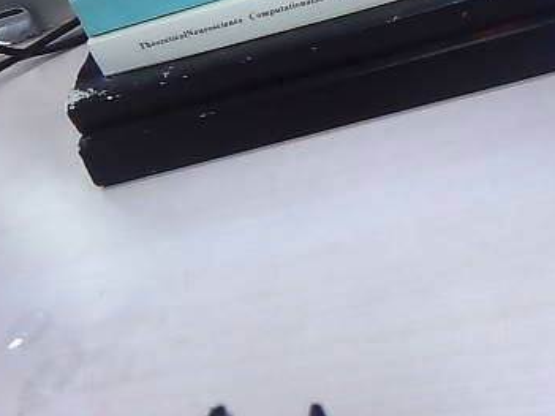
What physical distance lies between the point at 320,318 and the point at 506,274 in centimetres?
7.5

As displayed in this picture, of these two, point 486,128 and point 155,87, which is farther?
point 155,87

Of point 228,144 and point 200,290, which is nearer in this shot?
point 200,290

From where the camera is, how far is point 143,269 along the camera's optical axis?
1.146ft

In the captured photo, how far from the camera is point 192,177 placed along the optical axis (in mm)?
396

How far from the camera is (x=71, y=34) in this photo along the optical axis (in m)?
0.609

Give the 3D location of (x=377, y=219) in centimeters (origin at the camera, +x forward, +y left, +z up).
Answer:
(32.1, -4.5, -0.5)

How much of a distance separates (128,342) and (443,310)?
0.133m

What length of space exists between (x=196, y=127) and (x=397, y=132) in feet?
0.355

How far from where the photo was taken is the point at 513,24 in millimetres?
350

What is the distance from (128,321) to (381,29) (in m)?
0.185

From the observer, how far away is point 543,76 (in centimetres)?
36.0

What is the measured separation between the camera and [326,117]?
38.2cm

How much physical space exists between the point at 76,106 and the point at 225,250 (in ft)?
0.420

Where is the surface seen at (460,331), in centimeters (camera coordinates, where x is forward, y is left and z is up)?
(26.1, -6.6, -4.5)

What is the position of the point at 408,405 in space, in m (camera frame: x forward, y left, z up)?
(0.247, -0.044, -0.066)

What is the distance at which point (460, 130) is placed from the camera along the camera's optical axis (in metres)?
0.350

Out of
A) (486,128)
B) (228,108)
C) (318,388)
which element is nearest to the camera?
(318,388)

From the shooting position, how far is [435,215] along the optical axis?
0.310 m

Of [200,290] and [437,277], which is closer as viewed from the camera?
[437,277]

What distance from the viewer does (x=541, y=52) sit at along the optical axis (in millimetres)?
353

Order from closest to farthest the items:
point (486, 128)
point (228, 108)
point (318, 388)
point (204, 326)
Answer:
point (318, 388), point (204, 326), point (486, 128), point (228, 108)

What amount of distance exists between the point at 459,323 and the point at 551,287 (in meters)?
0.037
